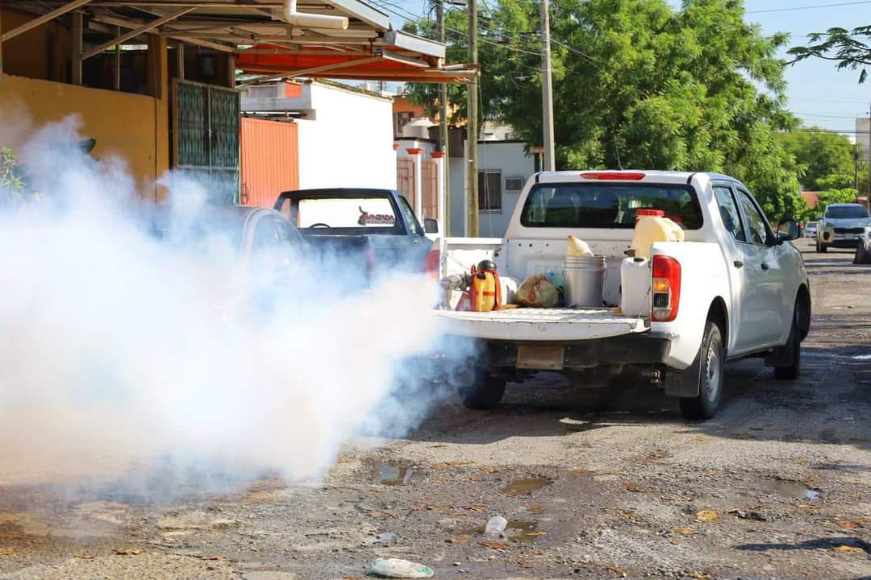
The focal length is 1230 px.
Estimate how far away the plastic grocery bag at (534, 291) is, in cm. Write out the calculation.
Edges: (515, 291), (559, 291)
True size: about 35.0 cm
Size in pixels = 559 - 515 = 44 px
Distance = focal length * true size / size in pixels = 1230 * 35.0 / 44 = 978.4 cm
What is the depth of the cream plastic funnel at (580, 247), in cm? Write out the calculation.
Edges: (567, 254), (594, 254)
True size: about 20.9 cm
Size in pixels = 594 - 567 = 27 px
Distance = focal length * true size / size in pixels = 1230 * 20.9 / 27 = 952.1 cm
